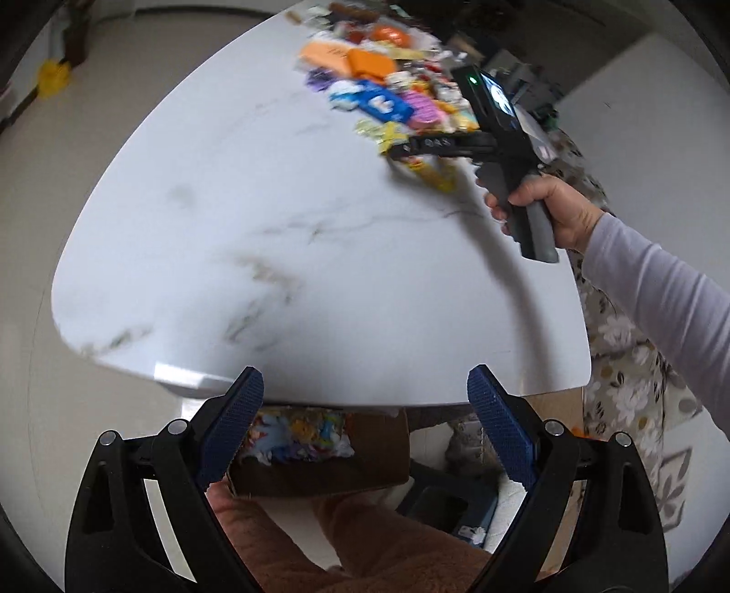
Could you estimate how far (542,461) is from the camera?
0.060 metres

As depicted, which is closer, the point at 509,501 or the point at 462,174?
the point at 462,174

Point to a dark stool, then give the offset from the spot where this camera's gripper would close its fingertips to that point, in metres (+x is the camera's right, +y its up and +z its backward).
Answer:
(447, 507), offset (0.269, -0.669, -0.589)

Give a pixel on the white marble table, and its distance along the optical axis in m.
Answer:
(273,255), 0.209 m

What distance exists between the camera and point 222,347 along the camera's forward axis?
6.65 inches

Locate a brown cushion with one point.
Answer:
[356, 543]

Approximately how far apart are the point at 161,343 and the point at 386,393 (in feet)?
0.564

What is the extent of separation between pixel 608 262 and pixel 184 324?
1.172ft

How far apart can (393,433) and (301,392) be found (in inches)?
20.70

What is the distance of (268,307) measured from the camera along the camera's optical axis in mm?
194

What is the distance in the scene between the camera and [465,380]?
25.7 cm

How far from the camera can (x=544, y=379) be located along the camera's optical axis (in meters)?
0.326

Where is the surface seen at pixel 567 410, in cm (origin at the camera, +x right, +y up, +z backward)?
(95.5, -54.1, -100.9)

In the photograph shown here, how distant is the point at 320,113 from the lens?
0.979 ft

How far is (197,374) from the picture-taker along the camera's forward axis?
154 millimetres

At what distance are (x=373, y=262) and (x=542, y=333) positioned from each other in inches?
11.32

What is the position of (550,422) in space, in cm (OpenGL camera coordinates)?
(5.8, -4.0, -6.9)

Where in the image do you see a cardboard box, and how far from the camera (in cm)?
[319,461], 71.0 cm

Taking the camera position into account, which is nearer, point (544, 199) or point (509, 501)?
point (544, 199)

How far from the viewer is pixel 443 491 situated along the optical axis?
0.737 meters

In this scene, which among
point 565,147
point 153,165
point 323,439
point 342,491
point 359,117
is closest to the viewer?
point 153,165
